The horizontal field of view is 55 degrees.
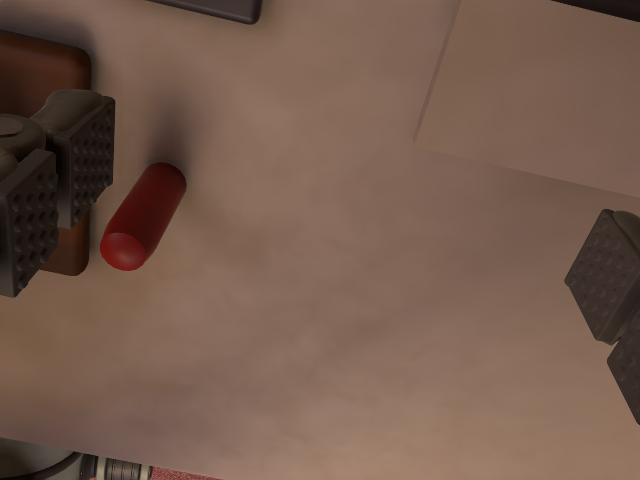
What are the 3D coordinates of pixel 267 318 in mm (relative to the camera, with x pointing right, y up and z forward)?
(-34, -51, 402)

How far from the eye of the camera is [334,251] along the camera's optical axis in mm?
370

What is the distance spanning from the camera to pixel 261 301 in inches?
15.54

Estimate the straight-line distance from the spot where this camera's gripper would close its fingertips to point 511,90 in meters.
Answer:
0.133

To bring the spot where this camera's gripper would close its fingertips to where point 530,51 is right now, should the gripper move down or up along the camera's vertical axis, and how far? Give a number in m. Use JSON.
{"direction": "up", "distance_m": 0.063}

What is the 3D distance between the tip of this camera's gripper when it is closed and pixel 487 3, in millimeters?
128

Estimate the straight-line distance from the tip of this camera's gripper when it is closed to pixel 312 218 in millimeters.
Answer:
210

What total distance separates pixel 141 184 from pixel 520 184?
0.674ft

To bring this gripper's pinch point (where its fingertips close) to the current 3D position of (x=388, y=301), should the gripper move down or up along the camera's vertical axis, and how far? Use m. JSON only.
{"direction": "down", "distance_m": 0.050}

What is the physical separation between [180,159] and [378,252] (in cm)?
12.7

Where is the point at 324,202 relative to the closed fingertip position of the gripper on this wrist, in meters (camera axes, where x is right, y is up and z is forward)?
(-0.006, 0.010, 0.204)

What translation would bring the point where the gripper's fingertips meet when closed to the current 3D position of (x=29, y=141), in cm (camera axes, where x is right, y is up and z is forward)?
(-6.2, 0.7, -3.6)

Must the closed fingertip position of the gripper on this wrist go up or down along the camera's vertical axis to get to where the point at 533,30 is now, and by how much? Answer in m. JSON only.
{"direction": "up", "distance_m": 0.070}

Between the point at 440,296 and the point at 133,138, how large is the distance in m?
0.205

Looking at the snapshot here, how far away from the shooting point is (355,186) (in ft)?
1.135

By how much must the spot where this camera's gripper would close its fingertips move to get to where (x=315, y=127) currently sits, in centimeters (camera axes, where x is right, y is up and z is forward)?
(-1.1, 4.9, 17.9)

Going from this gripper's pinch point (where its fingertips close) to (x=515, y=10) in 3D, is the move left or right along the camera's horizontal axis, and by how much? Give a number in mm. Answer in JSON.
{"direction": "right", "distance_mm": 66}

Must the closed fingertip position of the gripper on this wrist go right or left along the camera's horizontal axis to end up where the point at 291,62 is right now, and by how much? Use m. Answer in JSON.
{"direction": "left", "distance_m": 0.023}

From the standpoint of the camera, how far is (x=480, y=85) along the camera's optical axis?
0.821ft

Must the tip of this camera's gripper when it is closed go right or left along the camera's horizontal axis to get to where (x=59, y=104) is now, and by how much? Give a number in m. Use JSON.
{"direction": "left", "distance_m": 0.063}
